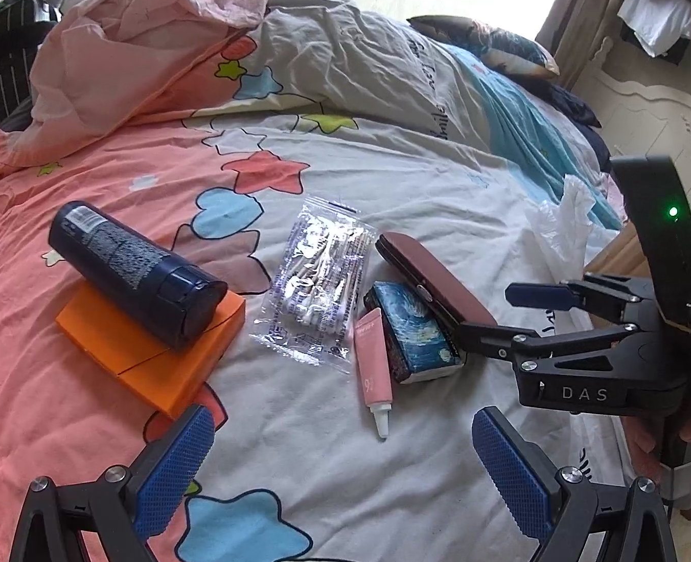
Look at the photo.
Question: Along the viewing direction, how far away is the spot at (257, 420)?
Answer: 15.0 cm.

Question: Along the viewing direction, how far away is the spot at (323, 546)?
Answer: 11.8 cm.

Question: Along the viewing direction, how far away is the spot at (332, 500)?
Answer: 13.4 cm.

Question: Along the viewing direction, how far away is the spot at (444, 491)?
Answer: 14.7 cm.

